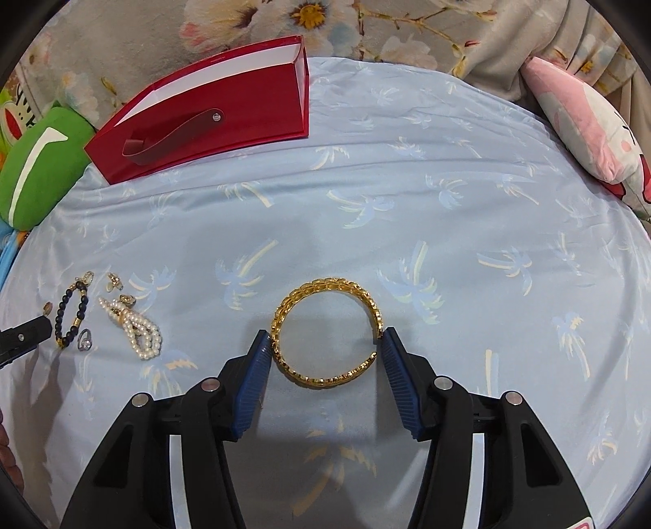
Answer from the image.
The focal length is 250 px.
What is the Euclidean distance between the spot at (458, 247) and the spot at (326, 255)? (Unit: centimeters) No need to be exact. Estimated: 9 cm.
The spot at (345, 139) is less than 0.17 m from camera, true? No
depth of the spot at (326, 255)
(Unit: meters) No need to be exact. The depth is 0.16 m.
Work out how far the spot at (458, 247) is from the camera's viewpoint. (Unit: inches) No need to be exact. 6 in, roughly.
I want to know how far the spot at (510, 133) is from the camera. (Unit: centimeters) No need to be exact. Its depth is about 29 cm.
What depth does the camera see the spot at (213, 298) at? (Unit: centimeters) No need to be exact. Its depth is about 14 cm.
